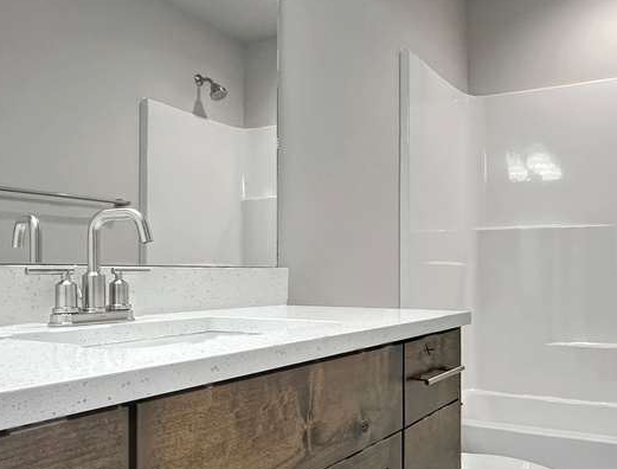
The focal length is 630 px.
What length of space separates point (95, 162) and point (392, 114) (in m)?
1.28

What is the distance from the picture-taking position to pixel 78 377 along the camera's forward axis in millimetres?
583

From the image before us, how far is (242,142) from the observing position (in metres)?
1.72

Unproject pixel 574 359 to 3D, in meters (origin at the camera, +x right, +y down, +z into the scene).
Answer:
(1.22, 0.57, 2.72)

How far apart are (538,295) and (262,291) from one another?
5.38 feet

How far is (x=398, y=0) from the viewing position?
8.15ft

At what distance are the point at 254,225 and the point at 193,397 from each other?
1.05m

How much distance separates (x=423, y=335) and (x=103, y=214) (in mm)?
661

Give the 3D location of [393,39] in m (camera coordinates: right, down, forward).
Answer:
(0.33, -0.72, 2.40)

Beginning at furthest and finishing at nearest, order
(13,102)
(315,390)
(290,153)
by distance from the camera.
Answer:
(290,153) > (13,102) > (315,390)

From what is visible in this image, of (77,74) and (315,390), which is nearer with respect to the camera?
(315,390)

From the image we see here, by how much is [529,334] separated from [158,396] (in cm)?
251

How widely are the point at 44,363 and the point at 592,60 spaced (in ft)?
9.26

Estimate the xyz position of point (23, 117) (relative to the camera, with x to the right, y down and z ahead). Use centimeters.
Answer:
(-50, -20, 122)

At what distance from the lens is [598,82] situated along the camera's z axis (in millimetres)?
2767

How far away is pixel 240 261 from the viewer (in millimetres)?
1688

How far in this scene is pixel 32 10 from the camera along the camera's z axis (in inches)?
49.6

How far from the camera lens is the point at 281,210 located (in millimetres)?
1821

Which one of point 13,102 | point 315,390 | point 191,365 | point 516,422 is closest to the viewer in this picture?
point 191,365

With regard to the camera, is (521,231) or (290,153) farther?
(521,231)

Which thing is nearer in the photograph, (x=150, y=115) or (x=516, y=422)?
(x=150, y=115)

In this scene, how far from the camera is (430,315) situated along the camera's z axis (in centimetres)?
128

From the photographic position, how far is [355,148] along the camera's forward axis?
6.93 feet
